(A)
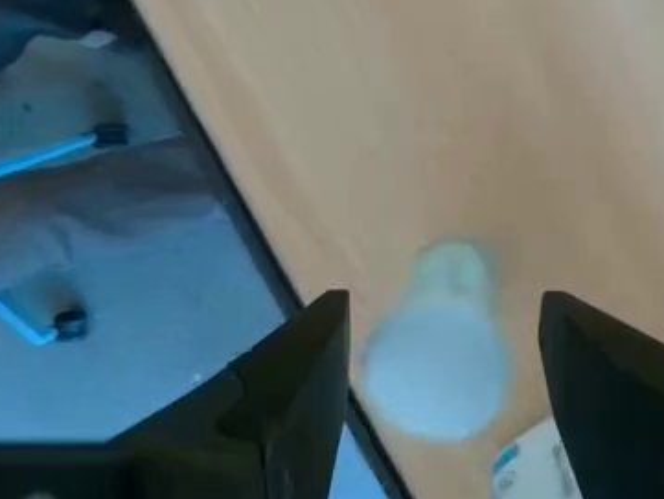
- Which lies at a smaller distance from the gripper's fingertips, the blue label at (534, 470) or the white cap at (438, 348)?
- The white cap
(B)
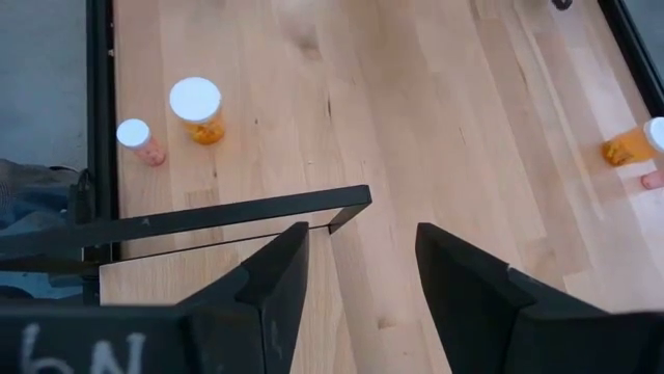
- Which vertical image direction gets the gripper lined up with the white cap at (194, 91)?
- Up
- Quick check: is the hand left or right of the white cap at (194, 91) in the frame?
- Right
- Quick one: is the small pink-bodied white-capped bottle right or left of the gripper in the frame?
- Left
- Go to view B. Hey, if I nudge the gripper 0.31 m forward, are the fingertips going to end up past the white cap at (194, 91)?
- Yes
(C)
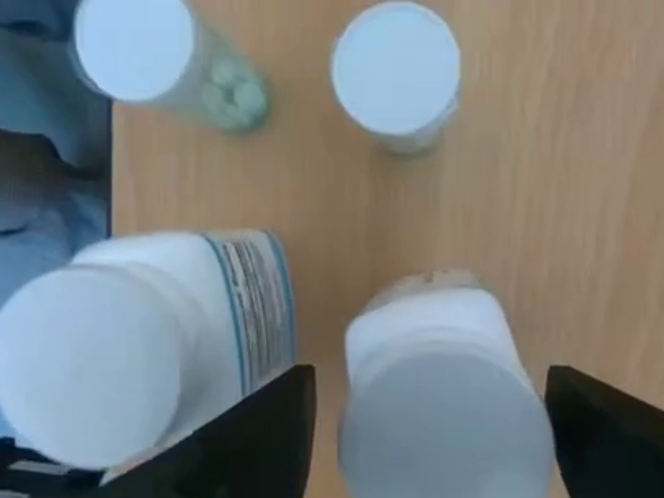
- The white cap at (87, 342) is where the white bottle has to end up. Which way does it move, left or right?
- Left
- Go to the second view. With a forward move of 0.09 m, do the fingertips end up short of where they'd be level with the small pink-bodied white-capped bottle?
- Yes
